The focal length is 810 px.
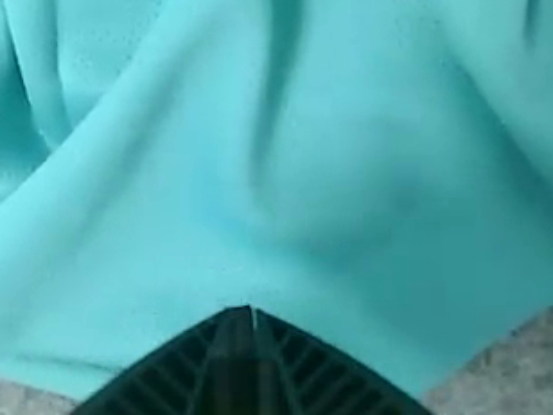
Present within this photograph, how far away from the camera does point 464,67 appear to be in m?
0.12

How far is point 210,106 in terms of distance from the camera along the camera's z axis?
0.395 feet

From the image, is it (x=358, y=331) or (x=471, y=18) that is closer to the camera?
(x=471, y=18)

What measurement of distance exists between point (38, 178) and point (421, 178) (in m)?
0.06

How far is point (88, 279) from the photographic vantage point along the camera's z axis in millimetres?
137

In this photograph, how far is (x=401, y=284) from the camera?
13.4cm

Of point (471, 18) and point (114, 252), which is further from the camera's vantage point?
point (114, 252)

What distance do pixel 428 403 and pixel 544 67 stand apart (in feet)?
0.22

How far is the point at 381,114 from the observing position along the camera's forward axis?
0.12 m

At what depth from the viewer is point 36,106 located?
0.436 ft

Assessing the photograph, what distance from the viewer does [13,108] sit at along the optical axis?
13.4 centimetres

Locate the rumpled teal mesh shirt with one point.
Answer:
[272,83]

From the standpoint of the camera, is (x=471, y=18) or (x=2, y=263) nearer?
(x=471, y=18)

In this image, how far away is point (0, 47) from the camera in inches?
5.10

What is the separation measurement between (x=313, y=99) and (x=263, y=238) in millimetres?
24

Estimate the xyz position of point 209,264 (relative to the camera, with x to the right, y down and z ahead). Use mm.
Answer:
(-11, 10, 136)

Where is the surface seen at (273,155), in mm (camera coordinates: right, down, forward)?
(0, -8, 128)

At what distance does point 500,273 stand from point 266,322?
0.04m
